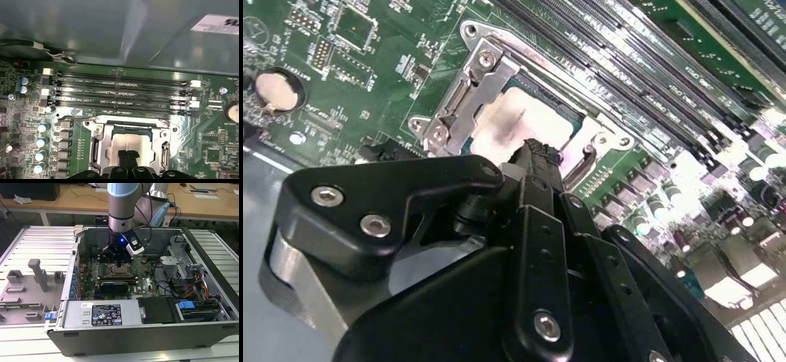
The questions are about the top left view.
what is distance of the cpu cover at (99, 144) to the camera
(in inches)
7
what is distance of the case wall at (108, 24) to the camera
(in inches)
4
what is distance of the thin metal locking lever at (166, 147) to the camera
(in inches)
7
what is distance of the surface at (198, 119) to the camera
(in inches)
8
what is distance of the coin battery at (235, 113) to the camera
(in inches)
7
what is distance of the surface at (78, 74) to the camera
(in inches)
7
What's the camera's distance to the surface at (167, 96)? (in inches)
7
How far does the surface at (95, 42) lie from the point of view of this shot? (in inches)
5
